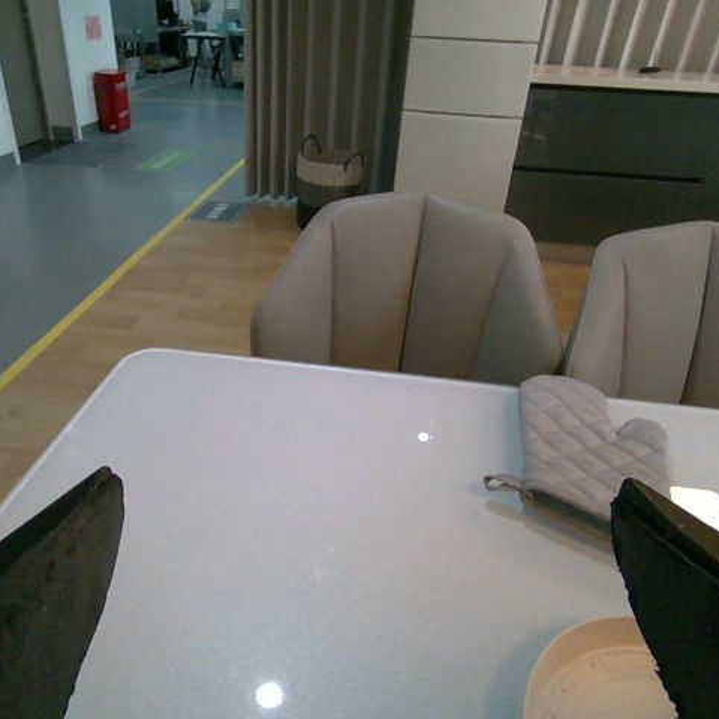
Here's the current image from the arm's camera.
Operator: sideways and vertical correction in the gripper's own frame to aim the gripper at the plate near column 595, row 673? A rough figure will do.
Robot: You'd move 20 centimetres to the right and 34 centimetres down.
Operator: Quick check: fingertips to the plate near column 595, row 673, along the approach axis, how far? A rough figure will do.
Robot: About 18 centimetres, forward only.
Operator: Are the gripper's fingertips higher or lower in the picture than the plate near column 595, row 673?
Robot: In the picture, the gripper's fingertips appear higher than the plate near column 595, row 673.
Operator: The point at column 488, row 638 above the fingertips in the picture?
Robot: No.
